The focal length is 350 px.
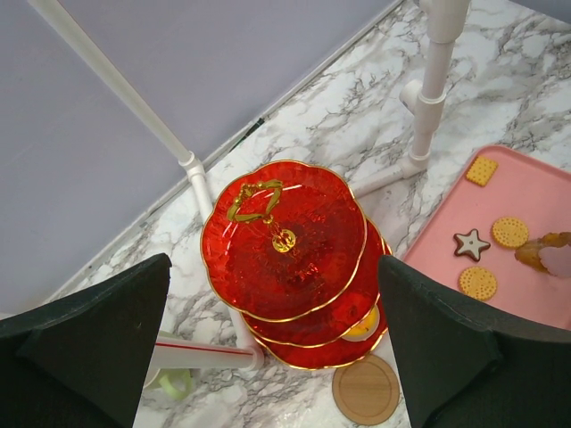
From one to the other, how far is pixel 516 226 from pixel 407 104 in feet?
0.790

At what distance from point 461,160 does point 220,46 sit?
0.437 metres

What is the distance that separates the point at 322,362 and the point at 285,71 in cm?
53.9

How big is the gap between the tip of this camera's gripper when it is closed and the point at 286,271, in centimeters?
19.0

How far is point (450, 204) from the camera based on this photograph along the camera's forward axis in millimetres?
547

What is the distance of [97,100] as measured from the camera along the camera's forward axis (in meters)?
0.495

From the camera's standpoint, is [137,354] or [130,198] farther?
[130,198]

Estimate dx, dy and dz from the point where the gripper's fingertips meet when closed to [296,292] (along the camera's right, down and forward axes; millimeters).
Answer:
(14, 49, 170)

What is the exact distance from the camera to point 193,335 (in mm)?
570

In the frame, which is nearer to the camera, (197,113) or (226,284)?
(226,284)

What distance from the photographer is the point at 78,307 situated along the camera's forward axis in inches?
3.52

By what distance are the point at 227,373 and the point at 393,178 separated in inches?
15.94

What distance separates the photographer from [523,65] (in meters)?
0.614

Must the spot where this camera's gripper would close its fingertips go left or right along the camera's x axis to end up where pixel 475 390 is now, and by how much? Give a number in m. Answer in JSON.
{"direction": "right", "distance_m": 0.046}

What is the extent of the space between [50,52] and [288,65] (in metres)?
0.409

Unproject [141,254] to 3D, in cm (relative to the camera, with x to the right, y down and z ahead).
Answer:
(-27.7, 6.8, 65.6)

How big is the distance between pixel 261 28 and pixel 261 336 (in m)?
0.500

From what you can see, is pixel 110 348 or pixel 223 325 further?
pixel 223 325

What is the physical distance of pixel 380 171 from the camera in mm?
576

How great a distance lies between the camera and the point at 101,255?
0.680 meters

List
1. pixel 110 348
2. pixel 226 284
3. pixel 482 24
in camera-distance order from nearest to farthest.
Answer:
pixel 110 348, pixel 226 284, pixel 482 24

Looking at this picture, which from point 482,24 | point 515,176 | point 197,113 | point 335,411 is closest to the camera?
point 335,411

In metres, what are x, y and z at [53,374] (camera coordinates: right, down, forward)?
(-0.052, 0.034, 0.076)

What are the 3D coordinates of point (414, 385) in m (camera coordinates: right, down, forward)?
(0.039, 0.052, 0.107)

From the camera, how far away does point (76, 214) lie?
601 mm

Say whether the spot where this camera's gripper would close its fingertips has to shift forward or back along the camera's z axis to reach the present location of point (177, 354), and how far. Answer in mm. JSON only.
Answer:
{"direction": "forward", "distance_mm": 149}

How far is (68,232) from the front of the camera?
0.614 m
